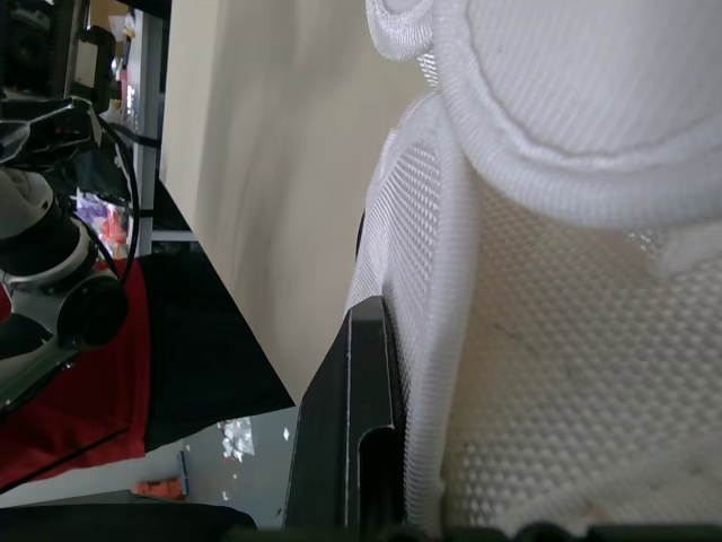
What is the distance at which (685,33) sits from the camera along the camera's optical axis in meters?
0.069

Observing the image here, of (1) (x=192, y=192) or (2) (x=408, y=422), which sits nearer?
(2) (x=408, y=422)

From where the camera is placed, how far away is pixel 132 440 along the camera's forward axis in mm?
689

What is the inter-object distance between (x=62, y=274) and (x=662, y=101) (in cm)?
35.8

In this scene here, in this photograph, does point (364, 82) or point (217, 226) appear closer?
point (364, 82)

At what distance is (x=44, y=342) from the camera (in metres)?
0.319

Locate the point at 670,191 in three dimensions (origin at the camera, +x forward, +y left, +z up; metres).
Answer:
(0.070, -0.049, 0.013)

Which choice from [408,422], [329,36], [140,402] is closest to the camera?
[408,422]

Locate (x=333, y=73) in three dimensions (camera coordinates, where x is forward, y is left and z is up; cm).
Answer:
(22.7, 1.7, 10.4)

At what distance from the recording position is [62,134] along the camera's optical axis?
127 mm

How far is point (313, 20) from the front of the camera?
24.3cm

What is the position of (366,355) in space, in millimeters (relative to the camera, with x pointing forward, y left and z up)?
(67, 0, -12)

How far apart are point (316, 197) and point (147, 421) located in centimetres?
61.6

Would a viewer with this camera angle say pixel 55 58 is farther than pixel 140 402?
No

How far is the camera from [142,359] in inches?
26.96

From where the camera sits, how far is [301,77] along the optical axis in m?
0.255

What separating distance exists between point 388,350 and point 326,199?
0.178 m

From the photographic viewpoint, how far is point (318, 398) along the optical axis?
6.5cm

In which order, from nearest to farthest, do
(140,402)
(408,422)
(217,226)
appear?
1. (408,422)
2. (217,226)
3. (140,402)

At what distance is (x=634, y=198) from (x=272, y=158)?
25.5cm

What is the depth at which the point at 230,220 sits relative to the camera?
0.368 m

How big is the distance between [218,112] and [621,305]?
39.5cm
